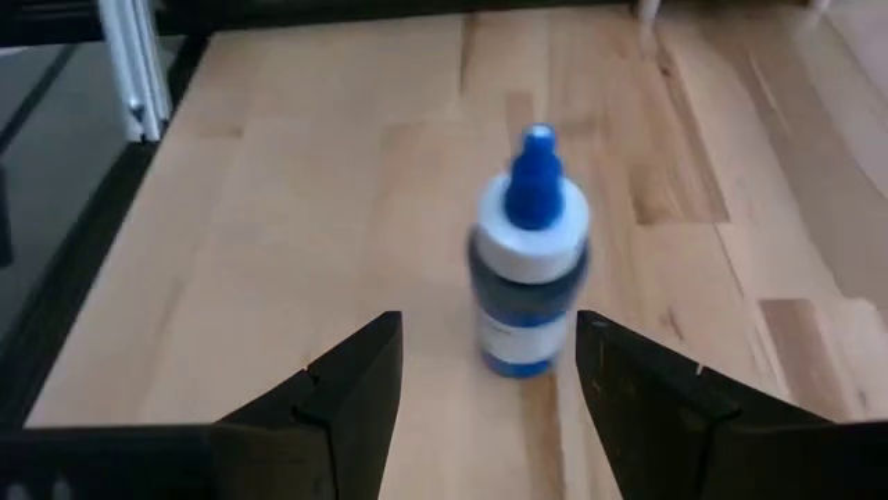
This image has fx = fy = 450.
From the wrist camera's point of view, how high or low is the blue food coloring bottle at 529,260 relative to the gripper's aim?
Answer: up by 1.6 centimetres
Give the depth of the blue food coloring bottle at 529,260 relative to the camera.
Answer: roughly 10.8 centimetres
how much do we shift the wrist sideways to center the fingers on the blue food coloring bottle at 529,260
Answer: right by 0.8 centimetres
